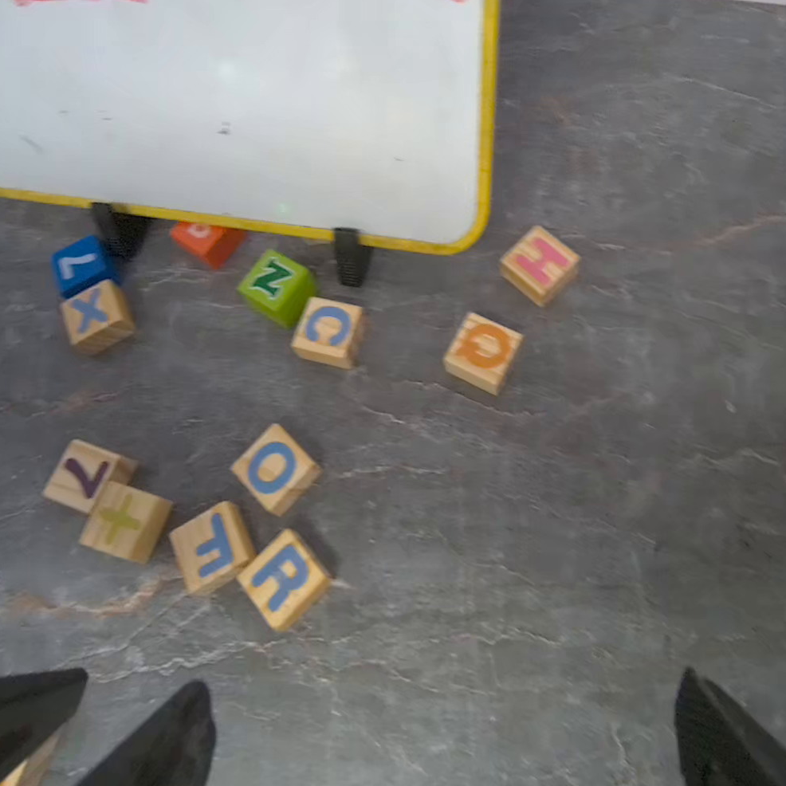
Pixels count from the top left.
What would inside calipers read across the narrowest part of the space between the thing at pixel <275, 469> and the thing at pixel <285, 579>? ~12 mm
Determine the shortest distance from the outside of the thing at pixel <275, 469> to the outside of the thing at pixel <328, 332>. ~38 mm
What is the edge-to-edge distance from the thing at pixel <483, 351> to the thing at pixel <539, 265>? ~22 mm
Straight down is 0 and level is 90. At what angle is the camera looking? ~26°
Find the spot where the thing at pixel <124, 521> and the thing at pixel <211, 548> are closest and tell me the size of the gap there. ~13 mm
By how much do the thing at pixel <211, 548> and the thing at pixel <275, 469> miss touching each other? ~10 mm
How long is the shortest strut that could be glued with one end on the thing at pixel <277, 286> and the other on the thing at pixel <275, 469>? ~57 mm
